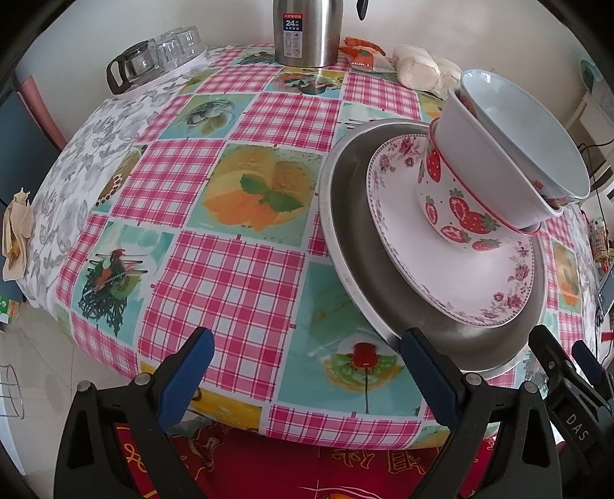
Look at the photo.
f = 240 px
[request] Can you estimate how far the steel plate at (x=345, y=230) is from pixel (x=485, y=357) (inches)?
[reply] 5.3 in.
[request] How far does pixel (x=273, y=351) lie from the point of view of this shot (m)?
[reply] 0.164 m.
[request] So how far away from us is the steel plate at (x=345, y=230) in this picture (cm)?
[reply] 13.9 cm.
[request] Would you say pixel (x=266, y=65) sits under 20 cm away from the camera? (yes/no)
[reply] No.
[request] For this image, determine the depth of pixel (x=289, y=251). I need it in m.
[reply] 0.197 m.
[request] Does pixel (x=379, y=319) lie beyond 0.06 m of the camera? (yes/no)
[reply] Yes.
